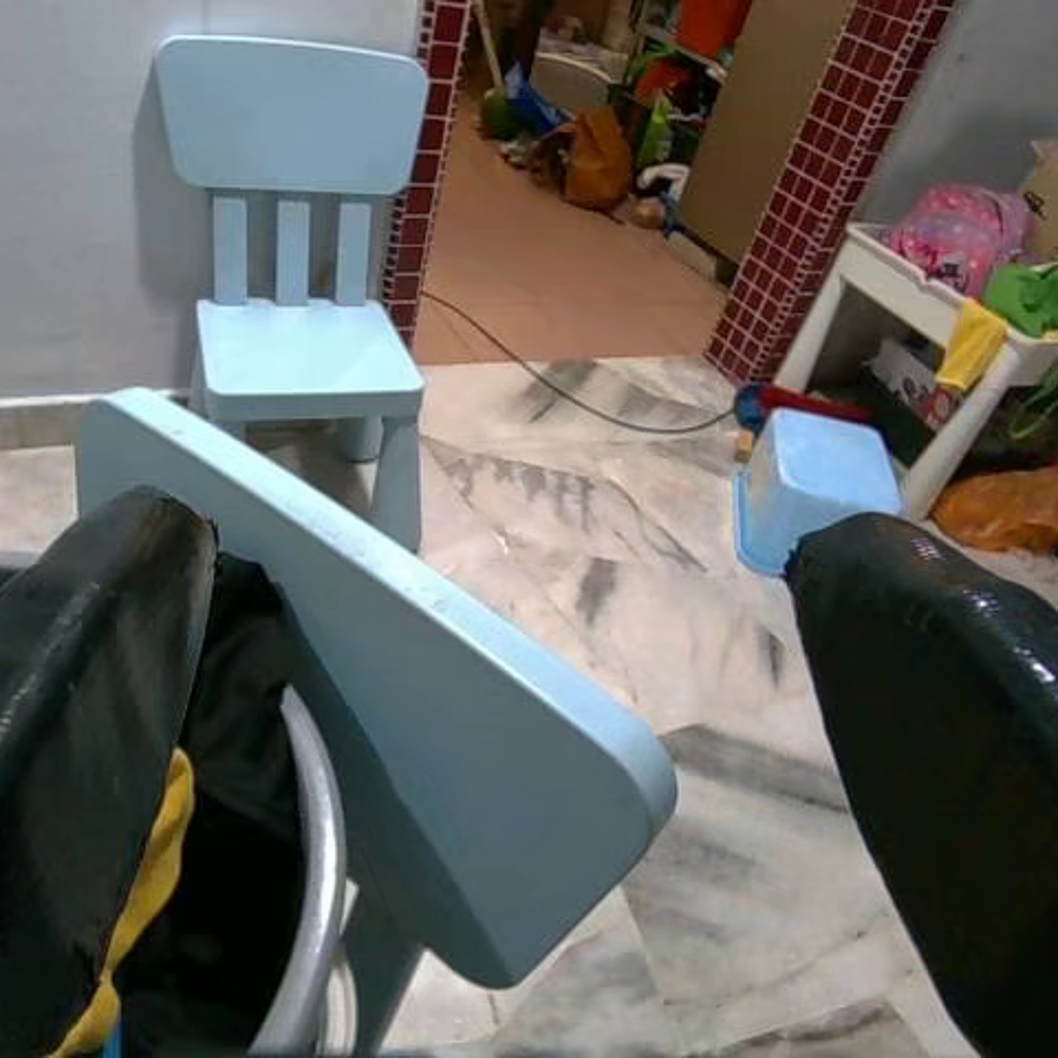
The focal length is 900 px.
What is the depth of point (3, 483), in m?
1.325
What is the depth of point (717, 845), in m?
1.075
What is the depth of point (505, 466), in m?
1.572
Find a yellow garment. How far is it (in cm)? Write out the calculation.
Pixel: (979, 331)
Edge pixels: (959, 389), (987, 310)
Size in pixels = √((987 - 959)² + (389 - 310)²) = 84 px
True size ≈ 13.4 cm
Distance from the camera = focal length × true size / size in pixels = 900 × 13.4 / 84 = 143.6 cm
